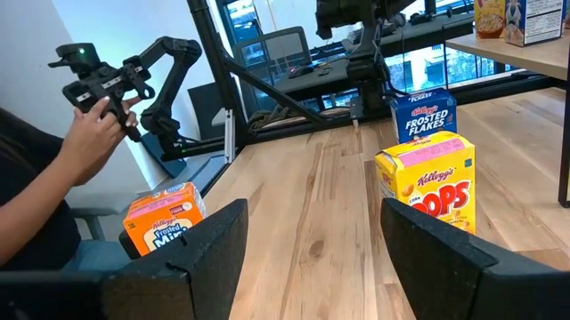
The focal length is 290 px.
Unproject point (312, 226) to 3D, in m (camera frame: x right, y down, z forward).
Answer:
(0.030, 0.090, 0.400)

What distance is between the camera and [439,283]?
71 millimetres

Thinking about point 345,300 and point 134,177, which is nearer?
point 345,300

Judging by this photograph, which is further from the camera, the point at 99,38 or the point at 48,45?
the point at 99,38

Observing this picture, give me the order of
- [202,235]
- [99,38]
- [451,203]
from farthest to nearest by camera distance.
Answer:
1. [99,38]
2. [451,203]
3. [202,235]

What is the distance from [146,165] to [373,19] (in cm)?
314.8

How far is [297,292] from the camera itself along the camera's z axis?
0.303 meters

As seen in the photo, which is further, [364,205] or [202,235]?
[364,205]

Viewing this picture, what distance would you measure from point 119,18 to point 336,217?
3191 millimetres

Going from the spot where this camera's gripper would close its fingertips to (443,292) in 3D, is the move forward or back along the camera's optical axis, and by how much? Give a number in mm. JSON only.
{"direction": "back", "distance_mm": 40}

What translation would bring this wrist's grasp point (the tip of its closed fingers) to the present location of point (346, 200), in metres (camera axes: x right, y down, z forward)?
(0.074, 0.041, 0.325)

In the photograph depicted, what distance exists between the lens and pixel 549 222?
0.972 feet

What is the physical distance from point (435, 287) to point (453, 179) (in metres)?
0.202

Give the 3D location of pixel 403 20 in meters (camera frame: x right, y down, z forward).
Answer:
(0.479, -0.592, 1.214)

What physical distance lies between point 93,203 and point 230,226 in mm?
1003

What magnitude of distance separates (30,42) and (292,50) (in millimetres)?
2069

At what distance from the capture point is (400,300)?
0.263 metres

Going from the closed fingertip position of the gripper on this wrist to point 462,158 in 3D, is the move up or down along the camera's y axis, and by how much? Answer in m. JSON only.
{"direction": "up", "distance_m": 0.020}

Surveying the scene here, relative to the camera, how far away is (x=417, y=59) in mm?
1066

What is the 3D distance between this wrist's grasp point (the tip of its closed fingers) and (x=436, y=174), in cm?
17.4

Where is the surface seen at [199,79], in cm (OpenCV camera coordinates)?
(-107.6, -96.8, 342.7)

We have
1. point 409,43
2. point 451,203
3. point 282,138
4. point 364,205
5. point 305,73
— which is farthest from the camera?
point 305,73

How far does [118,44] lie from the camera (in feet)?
8.704

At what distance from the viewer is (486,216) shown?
1.075ft

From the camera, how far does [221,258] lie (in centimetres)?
7.7

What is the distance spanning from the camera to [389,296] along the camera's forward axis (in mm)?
270

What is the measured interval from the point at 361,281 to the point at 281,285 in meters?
0.086
